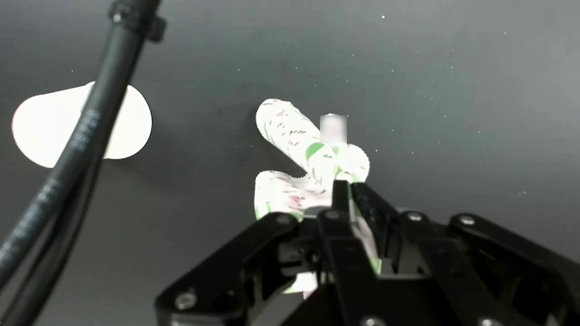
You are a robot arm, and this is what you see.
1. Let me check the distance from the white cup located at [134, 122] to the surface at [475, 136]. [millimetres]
about 408 millimeters
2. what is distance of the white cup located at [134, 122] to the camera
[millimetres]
about 380 millimeters
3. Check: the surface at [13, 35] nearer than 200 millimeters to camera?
nope
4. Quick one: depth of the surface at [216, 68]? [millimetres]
about 376 millimeters
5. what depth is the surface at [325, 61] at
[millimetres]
about 381 millimeters
